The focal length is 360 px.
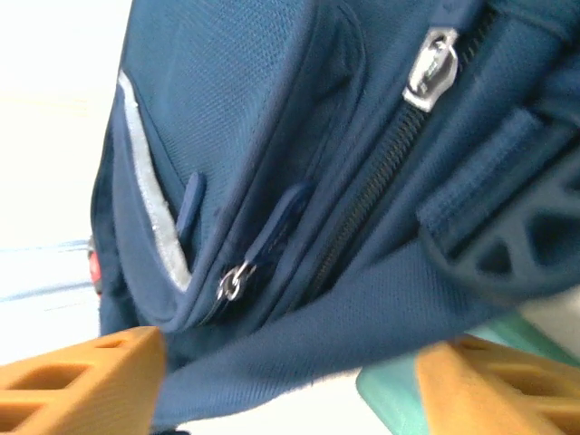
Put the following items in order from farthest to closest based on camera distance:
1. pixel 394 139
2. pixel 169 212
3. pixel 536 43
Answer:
1. pixel 169 212
2. pixel 394 139
3. pixel 536 43

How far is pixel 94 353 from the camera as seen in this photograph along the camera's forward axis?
0.075 metres

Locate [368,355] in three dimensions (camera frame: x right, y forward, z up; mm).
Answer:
(17, 76, -30)

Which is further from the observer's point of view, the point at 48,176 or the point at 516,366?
the point at 48,176

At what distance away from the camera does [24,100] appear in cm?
52.1

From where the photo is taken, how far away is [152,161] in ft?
0.627

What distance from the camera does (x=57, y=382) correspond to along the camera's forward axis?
0.241 feet

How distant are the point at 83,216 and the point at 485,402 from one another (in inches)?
25.37

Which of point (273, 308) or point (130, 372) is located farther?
point (273, 308)

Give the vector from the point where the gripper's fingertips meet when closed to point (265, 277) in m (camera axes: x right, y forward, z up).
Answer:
(-0.008, 0.025, 0.013)

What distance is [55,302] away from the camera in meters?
0.577

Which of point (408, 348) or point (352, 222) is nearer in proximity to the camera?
point (408, 348)

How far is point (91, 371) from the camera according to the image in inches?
2.72

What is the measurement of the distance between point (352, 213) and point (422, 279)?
3.0 centimetres

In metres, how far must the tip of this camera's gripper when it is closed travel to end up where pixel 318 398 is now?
0.141

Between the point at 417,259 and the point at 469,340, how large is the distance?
2.6 centimetres

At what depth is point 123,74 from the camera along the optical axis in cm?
24.9

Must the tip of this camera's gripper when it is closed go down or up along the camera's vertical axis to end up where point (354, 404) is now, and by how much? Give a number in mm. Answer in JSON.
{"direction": "down", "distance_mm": 68}

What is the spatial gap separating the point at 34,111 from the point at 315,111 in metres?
0.593

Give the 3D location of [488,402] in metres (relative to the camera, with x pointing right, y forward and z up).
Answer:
(0.035, 0.062, -0.033)

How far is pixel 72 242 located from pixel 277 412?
49.3 centimetres

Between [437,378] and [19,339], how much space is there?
67.2cm

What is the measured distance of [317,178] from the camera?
0.104 meters

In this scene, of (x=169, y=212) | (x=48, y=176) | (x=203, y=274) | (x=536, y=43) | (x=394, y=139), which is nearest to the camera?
(x=536, y=43)

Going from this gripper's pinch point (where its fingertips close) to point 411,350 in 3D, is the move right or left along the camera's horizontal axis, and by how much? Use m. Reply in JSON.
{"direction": "right", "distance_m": 0.024}

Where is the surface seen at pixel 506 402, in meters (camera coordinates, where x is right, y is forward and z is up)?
(0.036, 0.058, -0.031)

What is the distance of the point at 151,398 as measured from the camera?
88mm
